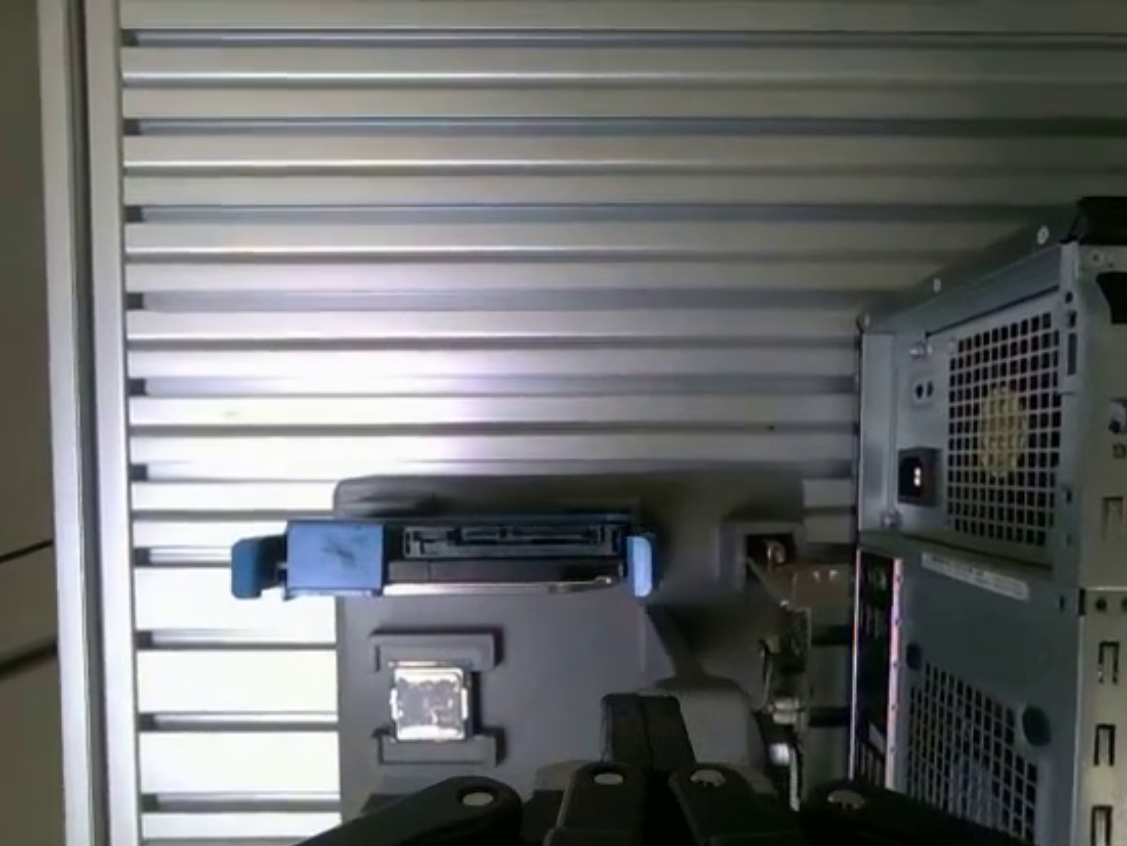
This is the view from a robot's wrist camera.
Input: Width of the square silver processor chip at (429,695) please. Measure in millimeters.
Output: 35 mm
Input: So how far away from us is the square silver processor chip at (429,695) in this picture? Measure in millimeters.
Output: That's 364 mm.
